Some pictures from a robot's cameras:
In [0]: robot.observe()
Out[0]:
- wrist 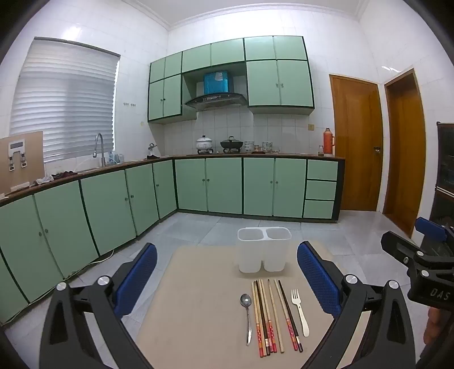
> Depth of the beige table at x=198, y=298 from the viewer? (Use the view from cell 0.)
0.38 metres.
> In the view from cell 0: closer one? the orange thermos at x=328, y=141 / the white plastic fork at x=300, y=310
The white plastic fork.
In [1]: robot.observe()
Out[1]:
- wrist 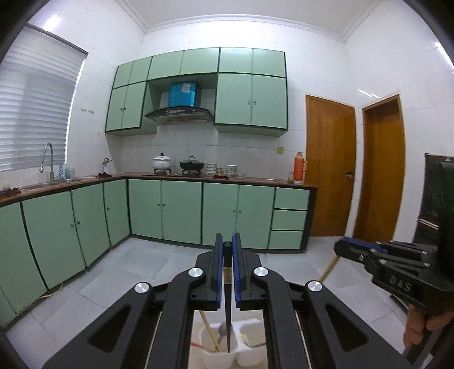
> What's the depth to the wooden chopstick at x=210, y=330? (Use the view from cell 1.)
0.27 metres.
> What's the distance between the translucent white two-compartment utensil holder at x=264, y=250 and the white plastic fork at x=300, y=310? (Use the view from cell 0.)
0.20 metres.
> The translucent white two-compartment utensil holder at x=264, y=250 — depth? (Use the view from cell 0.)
0.46 metres.
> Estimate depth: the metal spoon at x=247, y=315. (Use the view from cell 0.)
0.33 metres.
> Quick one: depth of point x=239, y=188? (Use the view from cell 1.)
1.72 metres.
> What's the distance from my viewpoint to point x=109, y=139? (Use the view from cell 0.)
1.72 metres.
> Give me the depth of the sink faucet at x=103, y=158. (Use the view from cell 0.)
1.53 metres.
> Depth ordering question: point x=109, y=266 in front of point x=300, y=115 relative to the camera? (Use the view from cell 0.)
Yes.
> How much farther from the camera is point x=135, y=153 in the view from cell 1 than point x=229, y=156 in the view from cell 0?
0.31 metres.
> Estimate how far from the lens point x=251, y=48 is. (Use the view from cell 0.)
1.60 metres.
